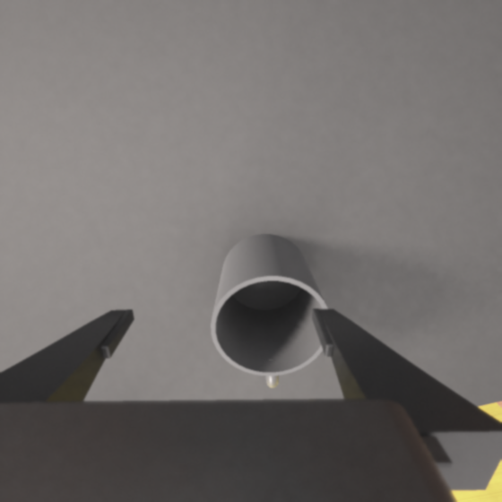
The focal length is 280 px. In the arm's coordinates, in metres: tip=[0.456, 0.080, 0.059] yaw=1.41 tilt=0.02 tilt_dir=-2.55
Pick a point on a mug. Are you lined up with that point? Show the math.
Mug: at (266, 309)
Where the gripper would land: (237, 222)
Gap right in the picture ~ 0.027 m
Gap up in the picture ~ -0.084 m
Picture right, in the arm's axes = (cos(yaw), sin(yaw)) = (cos(1.41), sin(1.41)) = (0.160, 0.987)
Picture up, in the arm's axes = (-sin(yaw), cos(yaw)) = (-0.987, 0.160)
Move = gap right * picture right + gap up * picture up = 0.027 * (0.160, 0.987) + (-0.084) * (-0.987, 0.160) = (0.087, 0.013) m
Goal = tip + move = (0.456, 0.080) + (0.087, 0.013) = (0.543, 0.093) m
Distance to move = sqrt(0.087**2 + 0.013**2) = 0.088 m
Lined up (within 0.02 m)? 0.088 >= 0.02, so no
